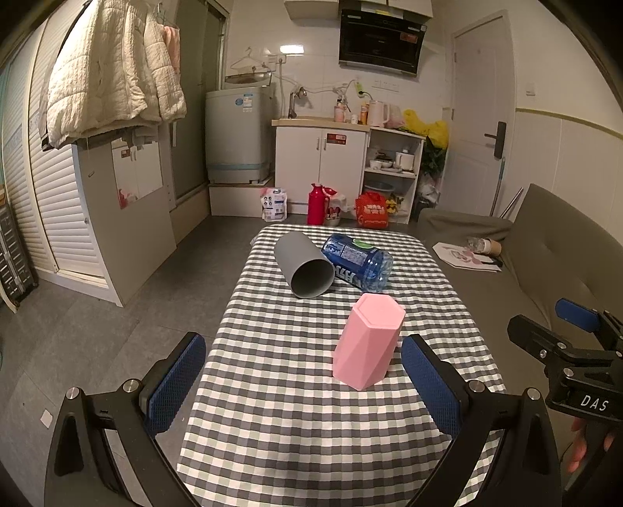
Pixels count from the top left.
Prompt: Tearing strips off a print of this image starting at its bottom, which of the pink cup at pixel column 364, row 351 or the grey round cup at pixel column 308, row 272 is torn away first?
Response: the pink cup

Prompt: If paint floods the photo upward from the bottom, does the blue plastic bottle at pixel column 360, row 263 stay clear of it longer than the pink cup at pixel column 364, row 351?
Response: yes

